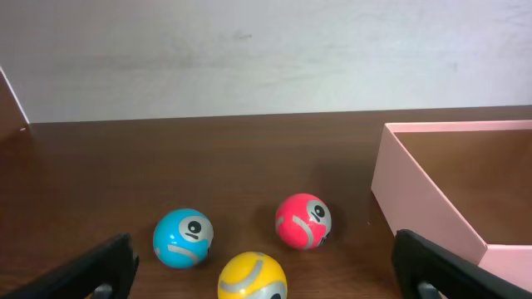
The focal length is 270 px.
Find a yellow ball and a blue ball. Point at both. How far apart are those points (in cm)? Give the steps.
Yellow ball: pixel (252, 279), depth ≈ 20.8 cm
Blue ball: pixel (184, 233), depth ≈ 25.1 cm
Offset across the image ≈ 6.9 cm
Depth offset = 25.1 - 20.8 = 4.3 cm
Distance = sqrt(offset across the image^2 + depth offset^2) = sqrt(6.9^2 + 4.3^2) = 8.1 cm
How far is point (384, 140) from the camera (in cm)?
32.9
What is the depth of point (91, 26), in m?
0.525
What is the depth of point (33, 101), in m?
0.603
